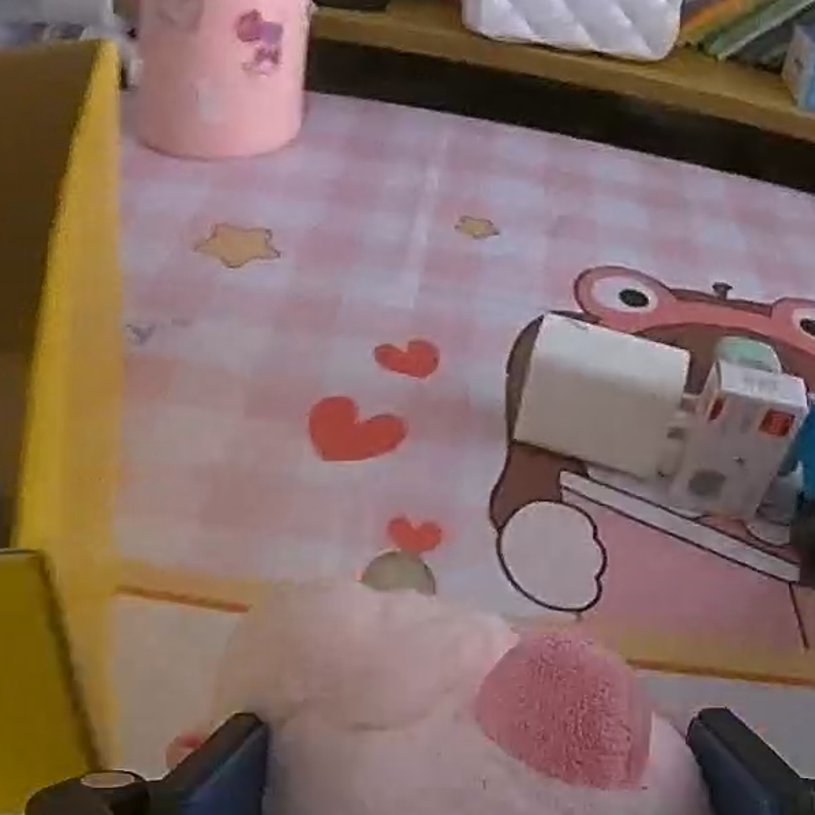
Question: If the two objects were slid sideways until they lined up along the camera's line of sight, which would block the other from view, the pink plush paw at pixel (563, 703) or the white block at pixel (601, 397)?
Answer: the pink plush paw

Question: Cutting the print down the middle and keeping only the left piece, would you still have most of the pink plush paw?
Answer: no

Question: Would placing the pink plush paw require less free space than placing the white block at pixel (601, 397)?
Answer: yes

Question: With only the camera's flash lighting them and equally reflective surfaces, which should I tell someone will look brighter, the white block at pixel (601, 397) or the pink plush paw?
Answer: the pink plush paw

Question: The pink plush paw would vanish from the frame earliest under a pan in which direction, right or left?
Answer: left

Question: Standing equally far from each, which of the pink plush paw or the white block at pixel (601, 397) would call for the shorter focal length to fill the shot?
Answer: the white block

